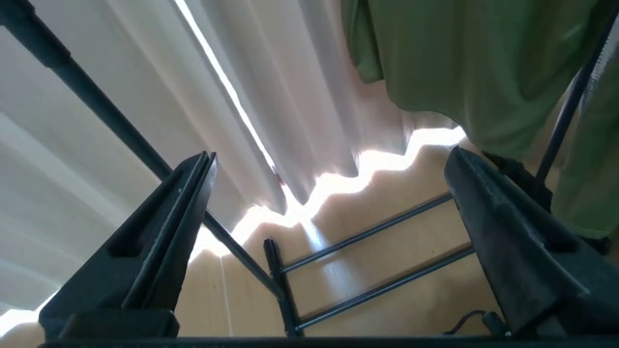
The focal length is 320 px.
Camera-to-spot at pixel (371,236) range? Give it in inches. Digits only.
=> 35.3
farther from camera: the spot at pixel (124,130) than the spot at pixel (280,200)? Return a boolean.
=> false
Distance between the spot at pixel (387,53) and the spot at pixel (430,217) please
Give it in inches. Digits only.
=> 20.0
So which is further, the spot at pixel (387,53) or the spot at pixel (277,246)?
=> spot at pixel (277,246)
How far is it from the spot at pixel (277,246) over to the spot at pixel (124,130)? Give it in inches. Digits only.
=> 27.2
